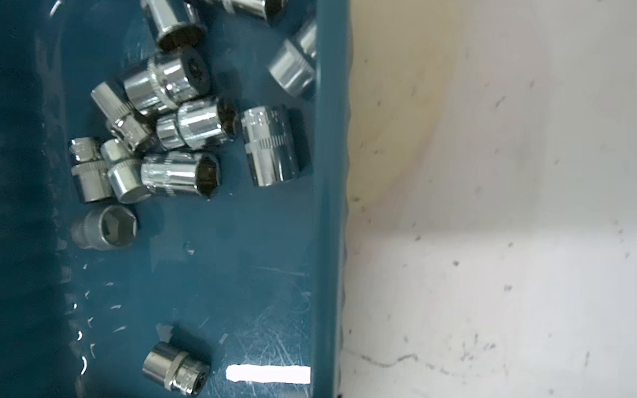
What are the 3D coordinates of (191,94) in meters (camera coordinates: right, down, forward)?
(-0.047, -0.035, 0.135)

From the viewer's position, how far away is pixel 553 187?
0.12 metres

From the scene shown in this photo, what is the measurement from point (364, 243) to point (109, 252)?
0.12 metres

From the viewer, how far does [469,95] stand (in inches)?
5.01

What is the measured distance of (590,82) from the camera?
0.12 metres

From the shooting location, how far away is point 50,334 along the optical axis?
0.563ft

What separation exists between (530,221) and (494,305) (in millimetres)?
31

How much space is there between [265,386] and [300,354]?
0.02 metres

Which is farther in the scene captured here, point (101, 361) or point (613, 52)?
point (101, 361)

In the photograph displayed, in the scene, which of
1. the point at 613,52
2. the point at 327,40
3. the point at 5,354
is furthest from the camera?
the point at 5,354

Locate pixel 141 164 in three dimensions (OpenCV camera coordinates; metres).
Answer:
(-0.070, -0.013, 0.145)

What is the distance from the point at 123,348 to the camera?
17.7 centimetres

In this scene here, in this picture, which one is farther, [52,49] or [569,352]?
[52,49]

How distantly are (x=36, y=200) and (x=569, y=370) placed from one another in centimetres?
22.7

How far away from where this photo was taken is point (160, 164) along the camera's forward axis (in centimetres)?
14.2

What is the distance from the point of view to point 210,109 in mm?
134

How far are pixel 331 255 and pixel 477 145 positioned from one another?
0.263ft

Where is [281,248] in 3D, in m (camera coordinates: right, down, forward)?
(-0.015, 0.019, 0.151)

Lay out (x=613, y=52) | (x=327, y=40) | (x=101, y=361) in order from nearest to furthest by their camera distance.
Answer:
(x=327, y=40), (x=613, y=52), (x=101, y=361)

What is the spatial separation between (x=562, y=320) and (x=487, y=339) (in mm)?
25

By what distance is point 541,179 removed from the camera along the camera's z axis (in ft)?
0.41

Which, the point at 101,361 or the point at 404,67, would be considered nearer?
the point at 404,67

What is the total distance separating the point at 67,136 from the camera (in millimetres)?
165
